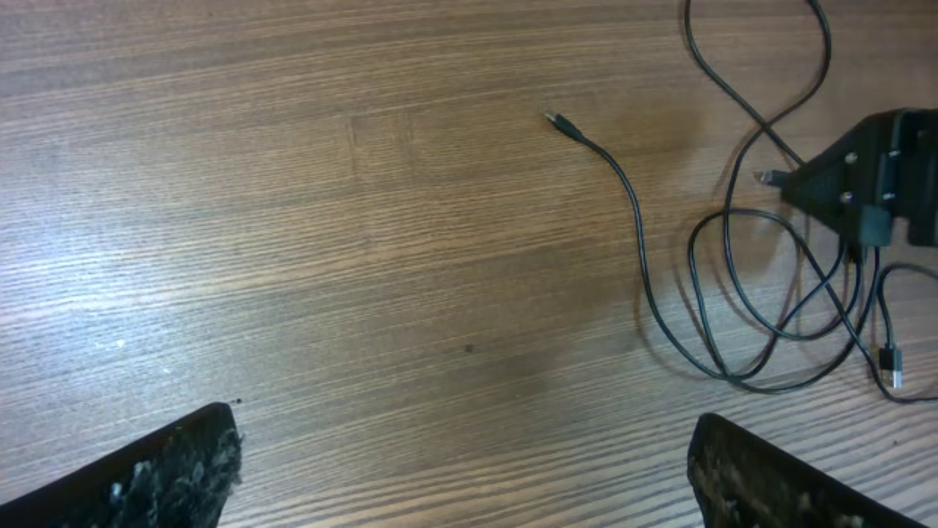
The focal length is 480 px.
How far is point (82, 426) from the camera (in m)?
0.25
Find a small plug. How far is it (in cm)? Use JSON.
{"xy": [890, 354], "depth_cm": 35.5}
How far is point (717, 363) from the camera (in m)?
0.33
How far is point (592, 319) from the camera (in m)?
0.32
